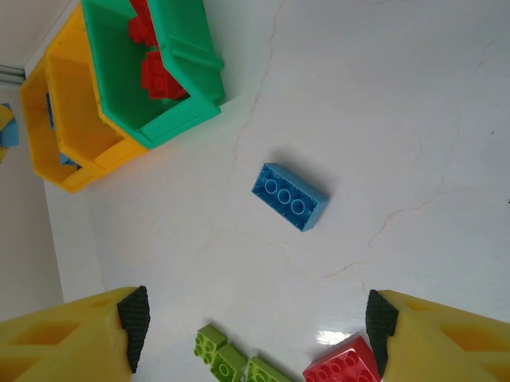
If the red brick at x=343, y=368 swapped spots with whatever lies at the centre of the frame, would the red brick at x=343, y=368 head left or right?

left

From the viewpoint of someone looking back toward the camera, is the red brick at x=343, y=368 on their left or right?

left

